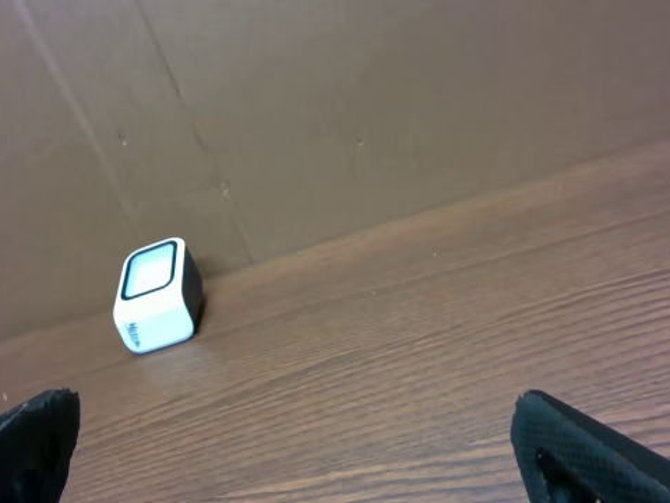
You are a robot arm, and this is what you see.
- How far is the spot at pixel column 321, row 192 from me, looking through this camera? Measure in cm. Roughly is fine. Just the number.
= 63
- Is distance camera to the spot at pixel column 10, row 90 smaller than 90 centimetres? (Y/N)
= Y
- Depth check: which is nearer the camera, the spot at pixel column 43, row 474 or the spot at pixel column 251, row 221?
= spot at pixel column 43, row 474
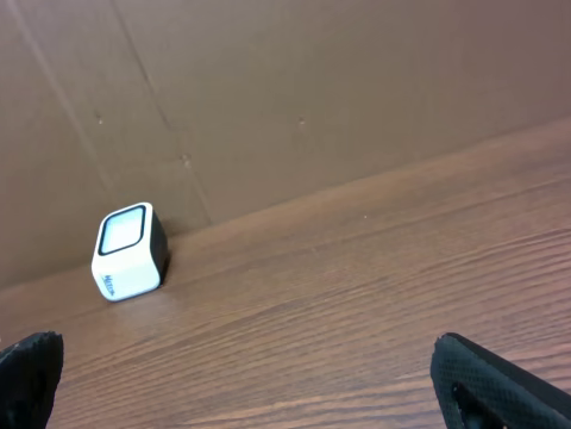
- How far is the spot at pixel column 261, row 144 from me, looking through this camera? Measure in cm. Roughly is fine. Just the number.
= 61
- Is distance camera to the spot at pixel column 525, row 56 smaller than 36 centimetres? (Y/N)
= N
